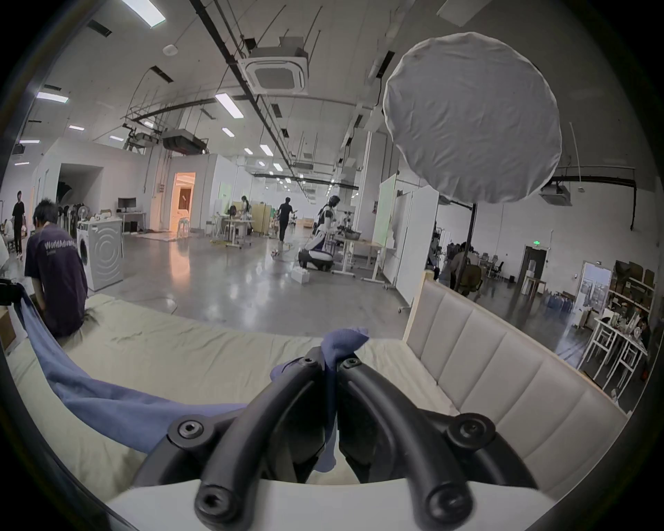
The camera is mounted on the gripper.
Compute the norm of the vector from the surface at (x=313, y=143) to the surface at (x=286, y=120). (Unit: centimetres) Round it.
141
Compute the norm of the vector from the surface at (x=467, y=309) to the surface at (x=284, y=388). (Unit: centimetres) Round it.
71
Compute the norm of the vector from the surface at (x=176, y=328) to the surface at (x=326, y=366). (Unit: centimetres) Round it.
97
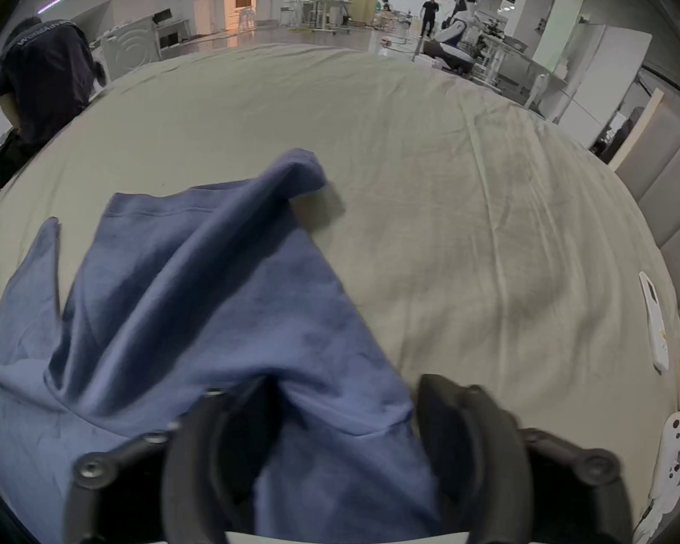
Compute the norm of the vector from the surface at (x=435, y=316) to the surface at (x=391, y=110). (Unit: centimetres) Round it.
24
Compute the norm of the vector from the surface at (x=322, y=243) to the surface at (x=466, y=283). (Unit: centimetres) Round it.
9
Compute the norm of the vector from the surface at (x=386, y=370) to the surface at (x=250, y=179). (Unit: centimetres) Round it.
15
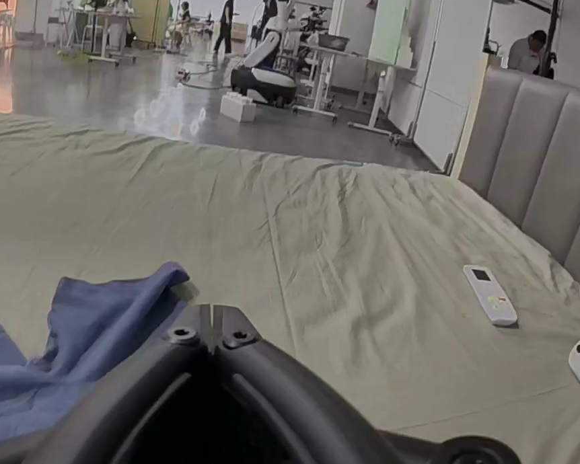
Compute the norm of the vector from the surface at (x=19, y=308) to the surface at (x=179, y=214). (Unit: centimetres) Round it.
31
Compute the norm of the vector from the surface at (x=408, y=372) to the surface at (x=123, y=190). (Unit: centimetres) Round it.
53
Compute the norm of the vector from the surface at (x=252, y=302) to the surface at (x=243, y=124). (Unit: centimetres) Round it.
279
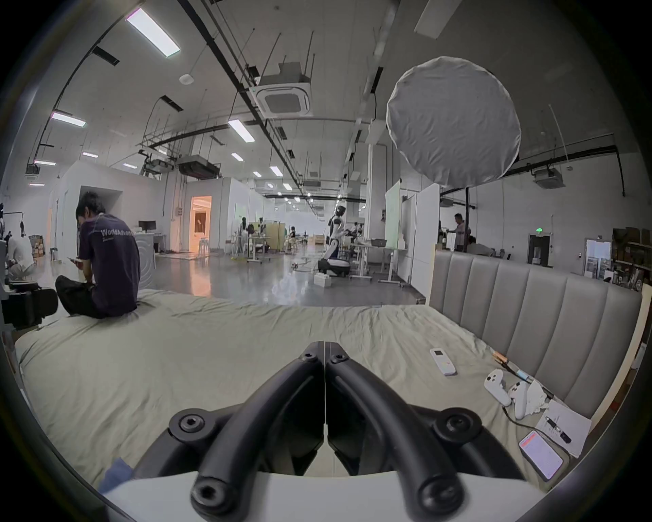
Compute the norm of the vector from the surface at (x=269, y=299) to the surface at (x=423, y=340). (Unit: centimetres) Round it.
223
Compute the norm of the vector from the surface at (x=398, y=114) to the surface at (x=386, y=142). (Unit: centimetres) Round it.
584
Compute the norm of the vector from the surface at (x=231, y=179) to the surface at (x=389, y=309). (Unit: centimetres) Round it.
750
